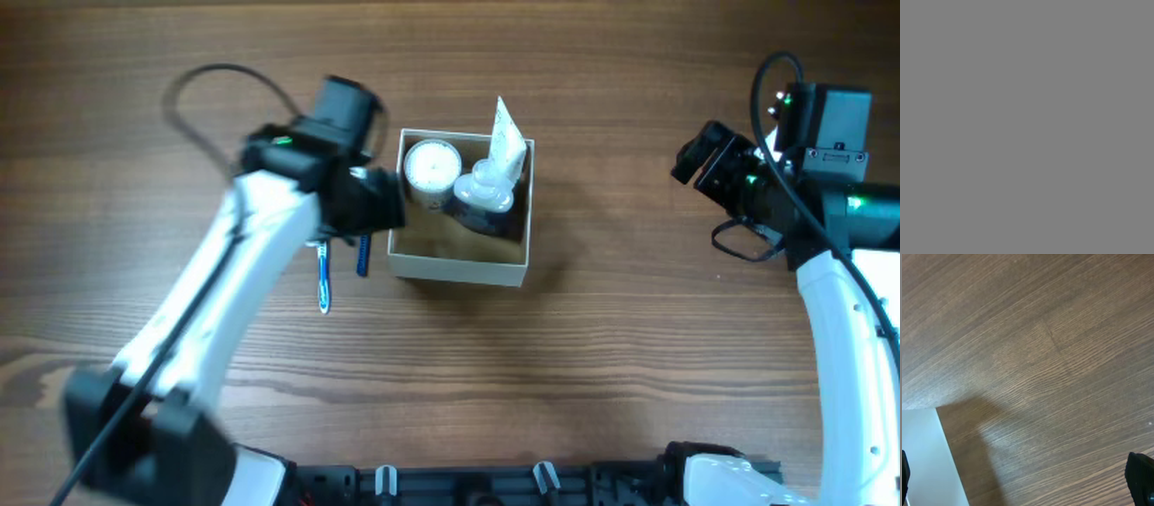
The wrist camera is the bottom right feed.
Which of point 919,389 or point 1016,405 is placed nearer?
point 1016,405

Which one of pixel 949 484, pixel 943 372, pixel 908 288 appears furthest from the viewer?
pixel 908 288

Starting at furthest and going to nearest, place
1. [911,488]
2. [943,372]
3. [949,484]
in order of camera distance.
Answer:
[943,372], [949,484], [911,488]

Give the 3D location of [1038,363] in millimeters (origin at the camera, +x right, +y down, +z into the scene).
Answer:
(15, -24, 331)

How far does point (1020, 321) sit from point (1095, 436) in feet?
0.642

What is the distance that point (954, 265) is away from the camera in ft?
1.252

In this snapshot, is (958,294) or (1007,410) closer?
(1007,410)

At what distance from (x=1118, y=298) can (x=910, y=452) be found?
34.1 cm

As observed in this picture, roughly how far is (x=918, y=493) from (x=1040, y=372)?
0.219m

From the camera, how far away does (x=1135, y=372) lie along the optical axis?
0.296m

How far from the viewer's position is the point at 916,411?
33.2 centimetres

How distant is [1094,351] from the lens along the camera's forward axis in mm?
311

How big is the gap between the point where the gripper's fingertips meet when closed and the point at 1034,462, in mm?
242

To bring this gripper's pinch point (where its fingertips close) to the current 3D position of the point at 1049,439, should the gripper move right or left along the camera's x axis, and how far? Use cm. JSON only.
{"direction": "right", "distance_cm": 3.2}

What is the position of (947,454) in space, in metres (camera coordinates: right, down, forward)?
(-0.126, 0.116, 0.349)

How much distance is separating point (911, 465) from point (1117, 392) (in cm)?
27.9

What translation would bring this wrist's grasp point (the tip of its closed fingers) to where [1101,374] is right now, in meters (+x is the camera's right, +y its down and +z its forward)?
(0.101, -0.043, 0.212)

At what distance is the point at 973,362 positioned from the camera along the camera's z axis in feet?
1.180

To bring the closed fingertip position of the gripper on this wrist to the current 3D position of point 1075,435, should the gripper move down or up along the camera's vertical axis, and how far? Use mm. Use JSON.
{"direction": "down", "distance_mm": 41}

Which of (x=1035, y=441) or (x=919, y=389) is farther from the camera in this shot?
(x=919, y=389)

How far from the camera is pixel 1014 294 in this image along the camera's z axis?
0.348 metres

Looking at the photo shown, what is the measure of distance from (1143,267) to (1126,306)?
56 millimetres

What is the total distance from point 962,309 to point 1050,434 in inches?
9.61

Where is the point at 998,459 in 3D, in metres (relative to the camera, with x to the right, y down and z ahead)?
(-0.043, 0.118, 0.337)

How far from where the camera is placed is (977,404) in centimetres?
35.3

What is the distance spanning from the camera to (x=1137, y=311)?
0.983 feet

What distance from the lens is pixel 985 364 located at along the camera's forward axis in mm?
354
